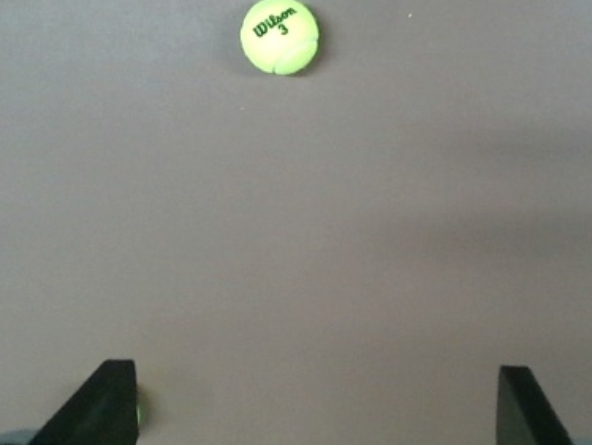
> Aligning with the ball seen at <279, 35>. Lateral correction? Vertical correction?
5.6 centimetres to the left, 14.3 centimetres up
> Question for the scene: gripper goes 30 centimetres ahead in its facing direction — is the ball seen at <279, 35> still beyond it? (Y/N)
Y
